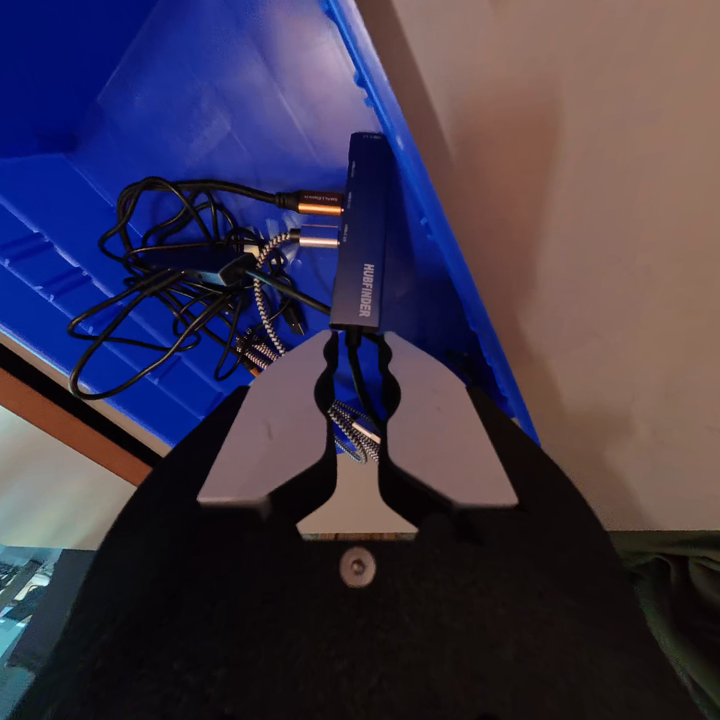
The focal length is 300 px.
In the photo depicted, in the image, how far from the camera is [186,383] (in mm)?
221

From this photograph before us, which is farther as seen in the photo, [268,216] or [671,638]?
[671,638]

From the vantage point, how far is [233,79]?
0.501 ft

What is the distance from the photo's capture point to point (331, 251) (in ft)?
0.660

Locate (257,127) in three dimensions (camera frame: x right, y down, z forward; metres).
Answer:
(-0.056, -0.126, 0.164)

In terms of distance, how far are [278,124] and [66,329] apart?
0.542 feet

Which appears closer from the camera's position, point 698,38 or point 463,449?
point 463,449

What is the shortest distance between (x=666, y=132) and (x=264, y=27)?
0.192 meters

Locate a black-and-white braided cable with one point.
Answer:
(260, 296)

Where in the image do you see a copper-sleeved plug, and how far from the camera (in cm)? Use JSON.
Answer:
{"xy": [317, 203], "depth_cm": 14.9}

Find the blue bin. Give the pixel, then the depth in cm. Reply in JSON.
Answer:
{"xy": [187, 117], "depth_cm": 16.7}

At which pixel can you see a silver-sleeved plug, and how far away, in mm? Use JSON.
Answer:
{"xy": [316, 238], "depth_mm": 146}

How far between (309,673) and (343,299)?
0.111 meters

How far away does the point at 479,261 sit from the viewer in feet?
0.630

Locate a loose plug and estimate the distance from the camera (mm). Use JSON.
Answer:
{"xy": [294, 321], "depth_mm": 236}

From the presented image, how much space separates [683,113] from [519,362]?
15.2cm

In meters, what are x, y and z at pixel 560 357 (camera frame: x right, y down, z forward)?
(0.150, -0.002, 0.226)

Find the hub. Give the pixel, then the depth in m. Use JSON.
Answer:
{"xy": [360, 241], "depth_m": 0.136}

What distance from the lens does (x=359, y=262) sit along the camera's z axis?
133mm

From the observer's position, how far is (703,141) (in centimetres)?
13.9

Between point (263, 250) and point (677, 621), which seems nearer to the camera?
point (263, 250)

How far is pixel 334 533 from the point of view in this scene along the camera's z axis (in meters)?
0.533

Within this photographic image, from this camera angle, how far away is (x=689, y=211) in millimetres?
156
